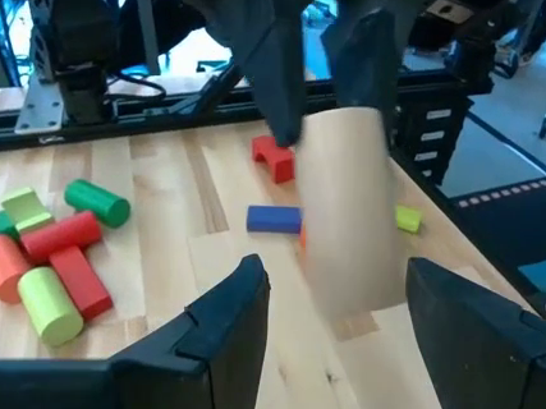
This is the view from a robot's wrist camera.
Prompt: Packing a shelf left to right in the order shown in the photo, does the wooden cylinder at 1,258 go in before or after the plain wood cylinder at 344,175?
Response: before

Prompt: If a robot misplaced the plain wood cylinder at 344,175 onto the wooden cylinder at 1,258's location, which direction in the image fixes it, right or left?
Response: right

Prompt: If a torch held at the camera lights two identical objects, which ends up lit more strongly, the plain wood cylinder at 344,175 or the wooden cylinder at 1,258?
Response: the plain wood cylinder

